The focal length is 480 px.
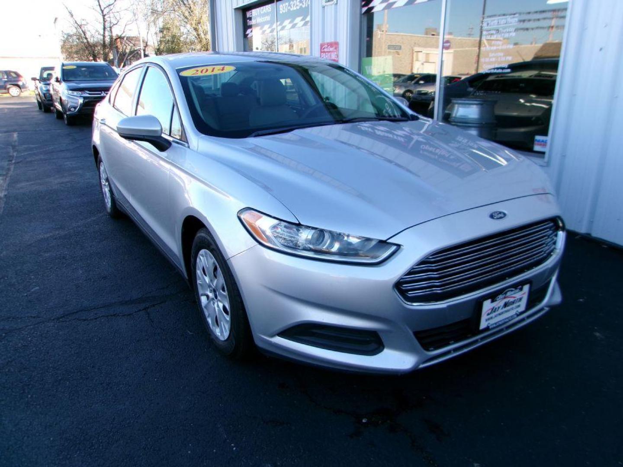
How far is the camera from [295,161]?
254cm

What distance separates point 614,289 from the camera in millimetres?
3500

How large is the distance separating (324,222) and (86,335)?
1914 mm

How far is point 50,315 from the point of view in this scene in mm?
3342

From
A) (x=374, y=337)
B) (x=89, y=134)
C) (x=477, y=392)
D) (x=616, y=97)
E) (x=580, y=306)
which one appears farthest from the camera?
(x=89, y=134)

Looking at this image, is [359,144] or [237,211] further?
[359,144]

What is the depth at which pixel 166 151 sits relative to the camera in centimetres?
314

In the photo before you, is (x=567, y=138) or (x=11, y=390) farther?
(x=567, y=138)

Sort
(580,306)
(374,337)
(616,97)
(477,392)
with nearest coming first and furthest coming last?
(374,337)
(477,392)
(580,306)
(616,97)

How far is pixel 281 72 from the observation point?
3.64m

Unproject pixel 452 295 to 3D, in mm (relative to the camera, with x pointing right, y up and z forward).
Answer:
(611, -269, 2094)

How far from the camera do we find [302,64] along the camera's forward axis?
3.92 m

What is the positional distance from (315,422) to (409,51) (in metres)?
6.25

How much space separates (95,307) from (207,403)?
1453 millimetres

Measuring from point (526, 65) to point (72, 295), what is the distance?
5060mm

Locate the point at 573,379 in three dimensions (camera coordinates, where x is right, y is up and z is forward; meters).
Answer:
(1.39, -0.77, 2.56)

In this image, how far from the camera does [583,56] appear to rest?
430 cm

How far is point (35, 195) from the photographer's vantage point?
6.56 m

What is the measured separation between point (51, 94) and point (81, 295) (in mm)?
17573

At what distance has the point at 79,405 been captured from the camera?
8.02 ft

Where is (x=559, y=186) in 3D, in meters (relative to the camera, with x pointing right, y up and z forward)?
(2.41, 0.46, 4.69)

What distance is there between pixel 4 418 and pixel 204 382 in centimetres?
97

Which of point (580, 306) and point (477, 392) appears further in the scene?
point (580, 306)
